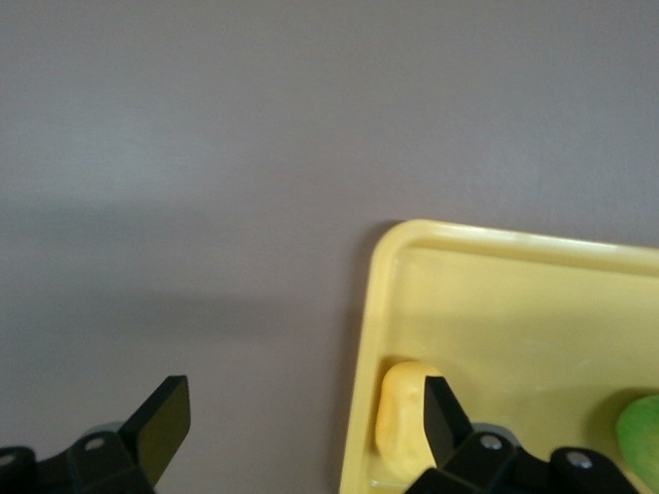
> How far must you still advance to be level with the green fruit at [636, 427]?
13.3 cm from the fingertips.
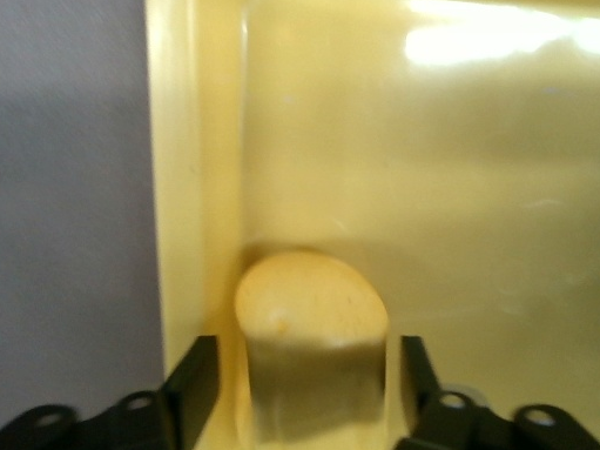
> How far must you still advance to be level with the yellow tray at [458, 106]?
1.8 cm from the fingertips.
